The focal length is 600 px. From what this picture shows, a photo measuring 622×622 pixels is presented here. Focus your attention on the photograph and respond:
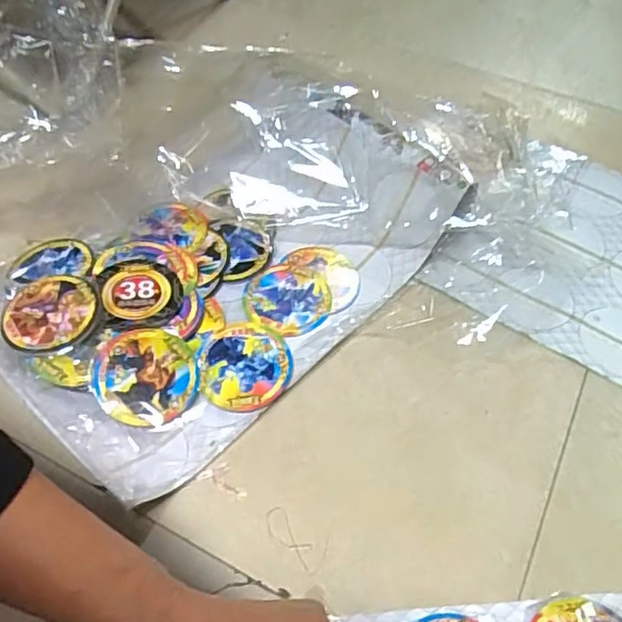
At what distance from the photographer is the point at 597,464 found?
56.2 cm

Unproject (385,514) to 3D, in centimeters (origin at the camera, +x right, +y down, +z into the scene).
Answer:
(6.8, 18.3, 54.1)

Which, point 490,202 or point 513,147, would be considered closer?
point 490,202

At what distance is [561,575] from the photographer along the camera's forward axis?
505 mm

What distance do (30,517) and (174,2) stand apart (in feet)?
3.652

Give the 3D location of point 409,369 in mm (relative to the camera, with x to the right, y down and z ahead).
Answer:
(105, 61, 631)

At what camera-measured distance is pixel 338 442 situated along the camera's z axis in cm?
58.2

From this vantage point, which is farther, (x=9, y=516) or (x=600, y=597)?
(x=600, y=597)

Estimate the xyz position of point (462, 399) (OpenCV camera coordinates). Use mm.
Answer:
(156, 91, 613)

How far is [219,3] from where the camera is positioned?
108.0 centimetres

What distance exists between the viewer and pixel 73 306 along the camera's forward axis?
62.5 cm

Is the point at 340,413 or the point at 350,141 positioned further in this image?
the point at 350,141

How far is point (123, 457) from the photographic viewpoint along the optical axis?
549mm

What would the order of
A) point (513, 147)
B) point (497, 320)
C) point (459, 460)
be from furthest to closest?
point (513, 147) > point (497, 320) > point (459, 460)

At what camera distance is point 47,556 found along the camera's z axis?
0.892 feet

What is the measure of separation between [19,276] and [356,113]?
1.412 feet

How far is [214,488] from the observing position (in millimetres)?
552

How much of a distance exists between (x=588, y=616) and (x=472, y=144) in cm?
57.6

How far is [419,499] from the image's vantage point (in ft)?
1.800

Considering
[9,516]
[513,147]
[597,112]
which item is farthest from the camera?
[597,112]

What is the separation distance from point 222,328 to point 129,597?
382 mm

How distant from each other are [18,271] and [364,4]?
74.8 centimetres

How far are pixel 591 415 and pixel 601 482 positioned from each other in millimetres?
70
